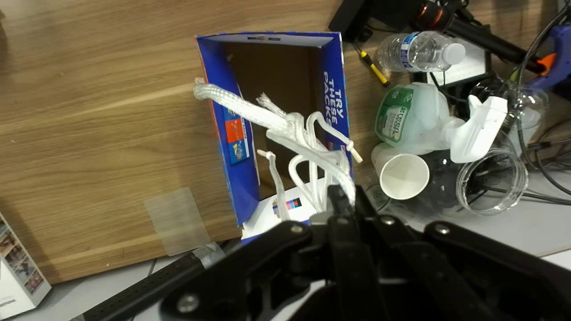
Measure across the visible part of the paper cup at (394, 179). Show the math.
Actual size ≈ 8.5 cm
Endpoints: (388, 196), (405, 153)
Apparent size = √((405 - 388)² + (196 - 153)²) = 46 px
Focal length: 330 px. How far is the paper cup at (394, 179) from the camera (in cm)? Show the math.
Depth = focal length × actual size / apparent size = 330 × 8.5 / 46 = 61.0 cm
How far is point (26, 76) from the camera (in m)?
0.551
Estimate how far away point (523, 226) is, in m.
0.606
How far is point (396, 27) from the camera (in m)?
0.574
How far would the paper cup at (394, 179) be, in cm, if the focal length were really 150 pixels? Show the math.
Depth = focal length × actual size / apparent size = 150 × 8.5 / 46 = 27.7 cm
